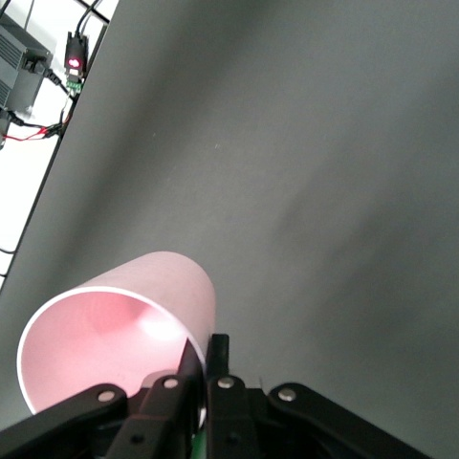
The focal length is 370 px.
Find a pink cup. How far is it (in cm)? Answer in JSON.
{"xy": [119, 329], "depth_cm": 19.9}
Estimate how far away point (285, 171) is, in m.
0.547
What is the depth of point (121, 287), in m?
0.134
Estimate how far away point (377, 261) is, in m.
0.547
